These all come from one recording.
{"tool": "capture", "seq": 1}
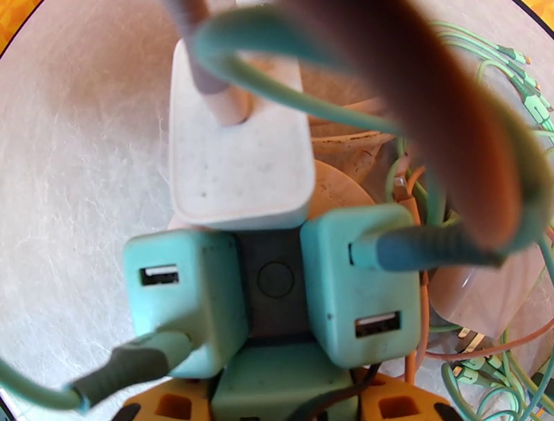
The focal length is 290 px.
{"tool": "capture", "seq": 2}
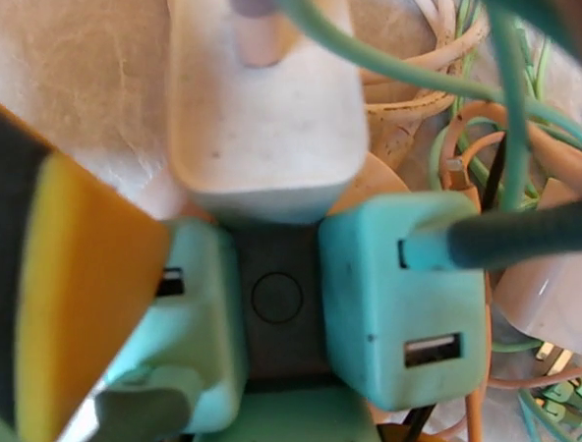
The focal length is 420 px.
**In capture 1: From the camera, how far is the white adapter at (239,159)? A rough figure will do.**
approx. 6 centimeters

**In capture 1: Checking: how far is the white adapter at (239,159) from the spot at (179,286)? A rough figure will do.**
approx. 3 centimeters

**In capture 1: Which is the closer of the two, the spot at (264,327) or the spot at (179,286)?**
the spot at (179,286)

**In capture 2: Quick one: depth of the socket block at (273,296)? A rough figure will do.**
approx. 11 centimeters

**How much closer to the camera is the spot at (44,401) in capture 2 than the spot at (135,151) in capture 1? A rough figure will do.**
12 centimeters

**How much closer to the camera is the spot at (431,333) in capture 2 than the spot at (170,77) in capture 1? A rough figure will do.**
8 centimeters

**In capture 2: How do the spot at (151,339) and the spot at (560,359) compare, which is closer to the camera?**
the spot at (151,339)

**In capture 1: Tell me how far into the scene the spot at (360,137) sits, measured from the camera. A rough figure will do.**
approx. 14 centimeters

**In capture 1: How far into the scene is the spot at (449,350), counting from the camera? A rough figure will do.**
approx. 14 centimeters

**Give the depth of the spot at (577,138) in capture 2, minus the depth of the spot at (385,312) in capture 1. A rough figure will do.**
9 centimeters

